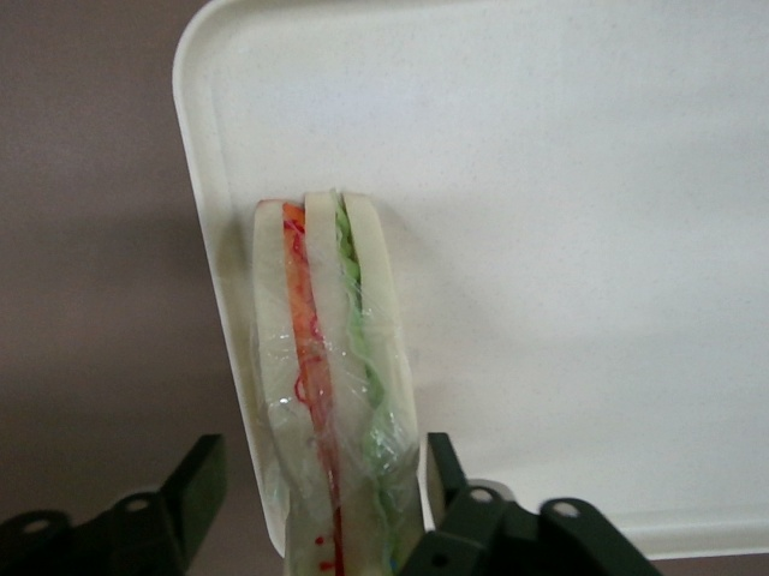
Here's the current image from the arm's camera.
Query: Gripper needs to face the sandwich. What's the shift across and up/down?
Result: left 0.5 cm, up 2.3 cm
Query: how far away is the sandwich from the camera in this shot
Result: approx. 14.6 cm
